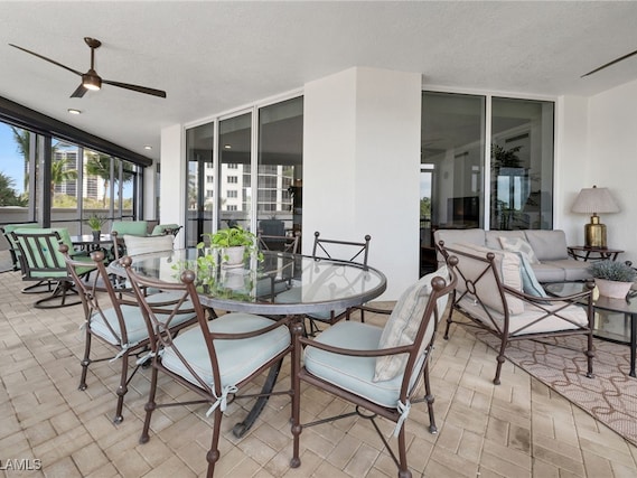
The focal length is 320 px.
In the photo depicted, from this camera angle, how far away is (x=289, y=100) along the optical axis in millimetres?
4485

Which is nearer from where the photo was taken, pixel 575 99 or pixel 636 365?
pixel 636 365

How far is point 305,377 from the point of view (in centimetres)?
133

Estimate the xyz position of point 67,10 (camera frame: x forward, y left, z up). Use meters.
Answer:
(2.55, 2.00, 1.83)

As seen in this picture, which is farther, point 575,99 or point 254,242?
point 575,99

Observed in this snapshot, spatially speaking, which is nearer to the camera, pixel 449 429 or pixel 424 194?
pixel 449 429

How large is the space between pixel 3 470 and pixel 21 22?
3.35 metres

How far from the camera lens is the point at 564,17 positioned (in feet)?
8.50

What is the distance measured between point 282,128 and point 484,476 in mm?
4414

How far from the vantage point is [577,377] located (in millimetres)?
2024

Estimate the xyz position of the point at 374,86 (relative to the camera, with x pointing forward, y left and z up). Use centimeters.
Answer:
(360, -64, 174)

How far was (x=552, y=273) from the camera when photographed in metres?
3.51

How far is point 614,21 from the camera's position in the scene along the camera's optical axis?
2.64 m

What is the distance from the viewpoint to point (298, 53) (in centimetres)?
323

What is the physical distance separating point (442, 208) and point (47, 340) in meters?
4.47

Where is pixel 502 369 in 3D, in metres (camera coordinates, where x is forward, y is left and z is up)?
(2.15, -1.26, -0.90)

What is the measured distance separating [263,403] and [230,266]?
848 mm

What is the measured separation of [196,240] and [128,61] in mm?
3338

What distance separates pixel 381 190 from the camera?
3.71 m

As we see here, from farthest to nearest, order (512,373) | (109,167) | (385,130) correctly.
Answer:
(109,167) > (385,130) > (512,373)

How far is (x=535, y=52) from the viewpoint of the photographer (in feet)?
10.4

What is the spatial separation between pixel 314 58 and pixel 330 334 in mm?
2982

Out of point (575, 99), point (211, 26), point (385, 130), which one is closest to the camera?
point (211, 26)
